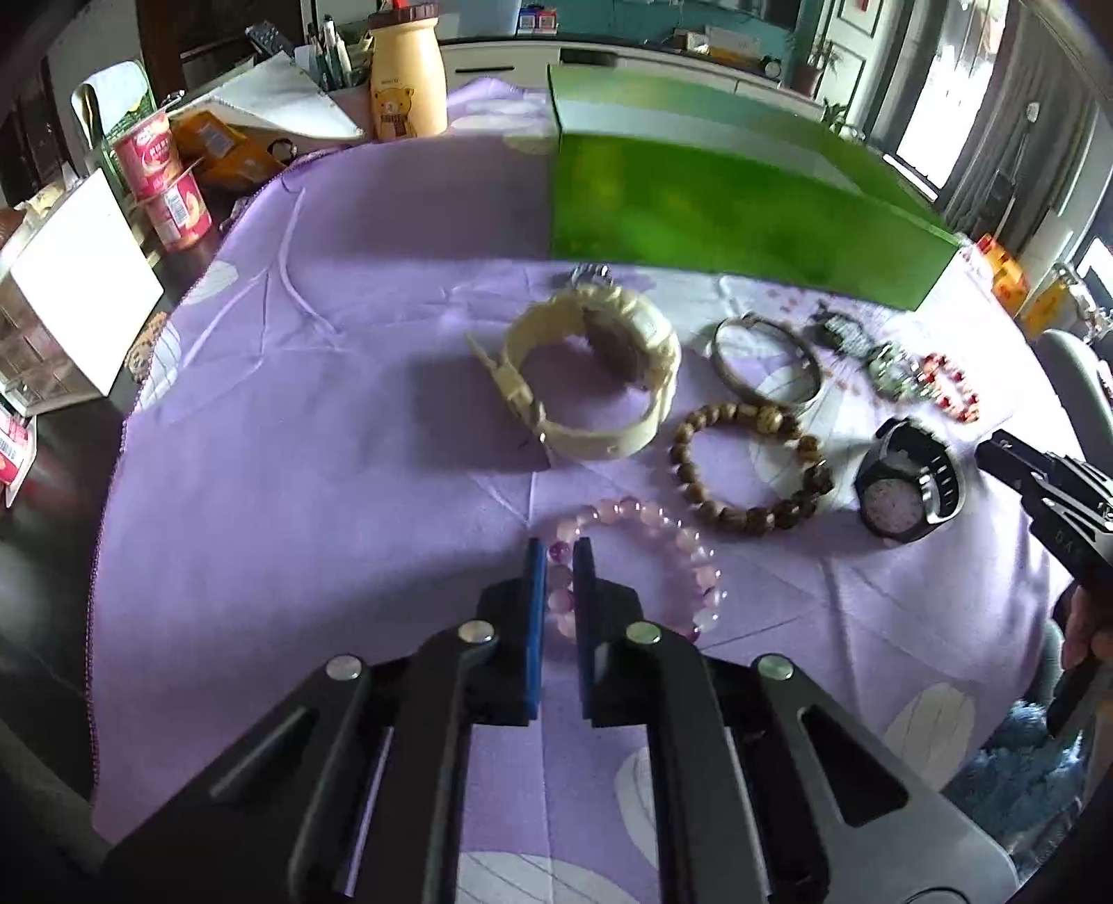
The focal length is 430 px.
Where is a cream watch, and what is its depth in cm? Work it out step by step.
Position in the image: (631, 337)
Edge pixels: (514, 413), (675, 333)
Size in pixels = √((675 − 514)² + (413 − 333)²) = 180 px
True size ≈ 6.0 cm
Distance from the camera = focal length × true size / size in pixels = 430 × 6.0 / 180 = 14.3 cm
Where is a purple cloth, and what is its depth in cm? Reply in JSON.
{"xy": [326, 478], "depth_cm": 13.9}
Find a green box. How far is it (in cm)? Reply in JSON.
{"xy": [670, 174], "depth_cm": 16.1}
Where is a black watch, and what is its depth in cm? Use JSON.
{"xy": [910, 487], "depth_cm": 12.1}
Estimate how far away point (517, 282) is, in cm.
19.6
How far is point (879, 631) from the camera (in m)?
0.120
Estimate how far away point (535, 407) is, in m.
0.137
